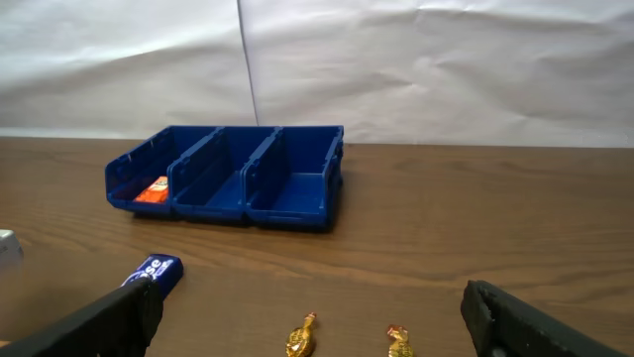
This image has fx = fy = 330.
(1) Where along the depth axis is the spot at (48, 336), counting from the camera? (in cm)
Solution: 6.1 centimeters
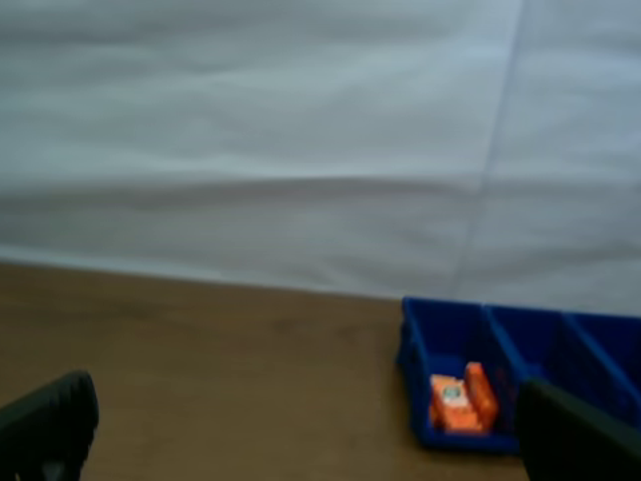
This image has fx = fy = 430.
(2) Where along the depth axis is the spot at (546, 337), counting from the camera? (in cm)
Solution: 53.2 centimeters
